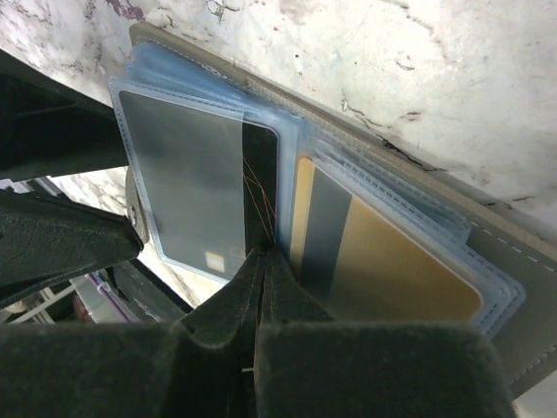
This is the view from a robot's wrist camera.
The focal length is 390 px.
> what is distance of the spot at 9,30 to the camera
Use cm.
Around 25.4 cm.
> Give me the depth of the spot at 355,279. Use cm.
Around 10.7 cm.
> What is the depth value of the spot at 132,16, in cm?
Around 14.2 cm.
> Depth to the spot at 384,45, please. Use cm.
Around 8.1 cm.
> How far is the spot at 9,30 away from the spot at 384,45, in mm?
Around 278 mm.
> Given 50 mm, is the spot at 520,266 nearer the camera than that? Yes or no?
No.
